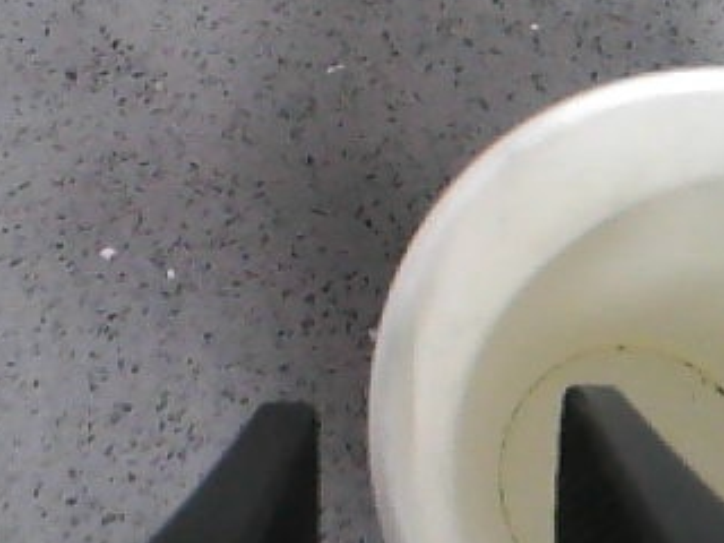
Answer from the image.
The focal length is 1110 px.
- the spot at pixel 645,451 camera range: 4.0 in
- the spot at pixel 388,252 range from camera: 11.0 in
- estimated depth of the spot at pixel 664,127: 5.9 in
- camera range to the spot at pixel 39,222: 11.5 in
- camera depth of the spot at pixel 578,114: 5.7 in
